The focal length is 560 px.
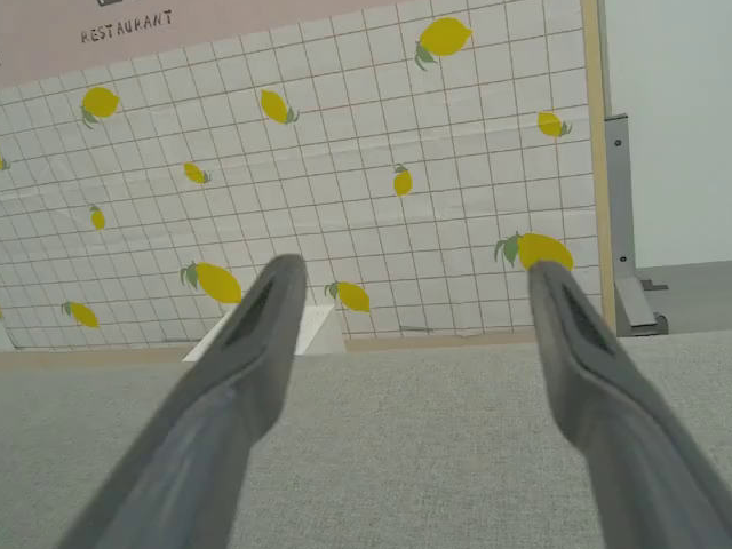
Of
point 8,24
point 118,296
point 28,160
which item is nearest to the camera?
point 8,24

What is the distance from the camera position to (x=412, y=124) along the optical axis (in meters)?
0.822

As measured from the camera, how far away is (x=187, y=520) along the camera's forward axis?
6.9cm

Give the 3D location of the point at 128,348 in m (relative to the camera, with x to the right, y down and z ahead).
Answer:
(-0.482, 0.148, 1.202)

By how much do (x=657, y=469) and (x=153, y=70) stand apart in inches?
38.22

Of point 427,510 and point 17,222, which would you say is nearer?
point 427,510

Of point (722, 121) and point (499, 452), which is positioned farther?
point (722, 121)

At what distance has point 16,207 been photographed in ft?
3.615

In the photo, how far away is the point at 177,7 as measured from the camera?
2.742 ft

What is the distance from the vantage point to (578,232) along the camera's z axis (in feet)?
2.703

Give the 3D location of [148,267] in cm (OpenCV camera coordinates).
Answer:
(-40.5, -1.6, 108.5)

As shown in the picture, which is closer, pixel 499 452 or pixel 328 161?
pixel 499 452

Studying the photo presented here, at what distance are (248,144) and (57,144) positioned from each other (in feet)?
1.215

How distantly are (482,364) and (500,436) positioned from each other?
83mm

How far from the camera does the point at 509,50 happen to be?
29.09 inches

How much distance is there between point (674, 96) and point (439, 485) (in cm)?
82.3

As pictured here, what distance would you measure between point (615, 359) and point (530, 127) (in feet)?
2.470

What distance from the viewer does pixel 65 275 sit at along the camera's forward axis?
3.783 ft

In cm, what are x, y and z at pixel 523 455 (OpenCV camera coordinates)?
(8.5, 9.7, 31.0)

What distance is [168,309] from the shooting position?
1.123 meters

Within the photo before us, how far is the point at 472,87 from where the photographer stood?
30.46 inches

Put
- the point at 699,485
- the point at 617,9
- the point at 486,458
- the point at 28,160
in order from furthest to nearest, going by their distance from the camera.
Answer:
the point at 28,160, the point at 617,9, the point at 486,458, the point at 699,485
